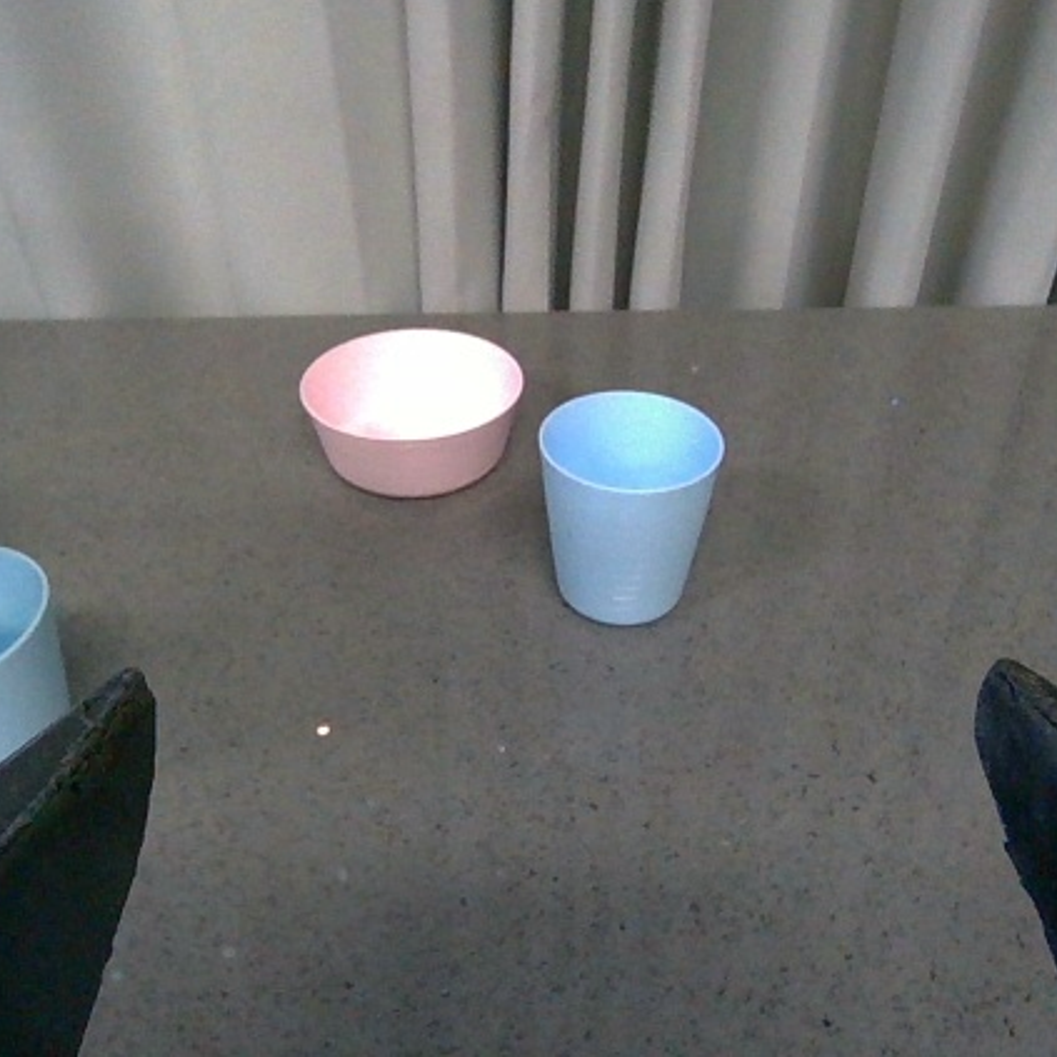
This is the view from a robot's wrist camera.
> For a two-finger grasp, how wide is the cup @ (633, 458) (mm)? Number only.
64
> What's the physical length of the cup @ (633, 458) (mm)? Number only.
103
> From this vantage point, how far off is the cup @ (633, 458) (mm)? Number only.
455
